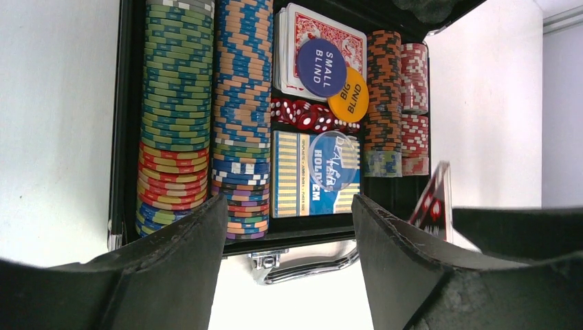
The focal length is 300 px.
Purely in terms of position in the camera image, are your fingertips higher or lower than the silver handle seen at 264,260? higher
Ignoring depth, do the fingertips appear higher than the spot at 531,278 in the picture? yes
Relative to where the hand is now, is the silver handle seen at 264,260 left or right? left
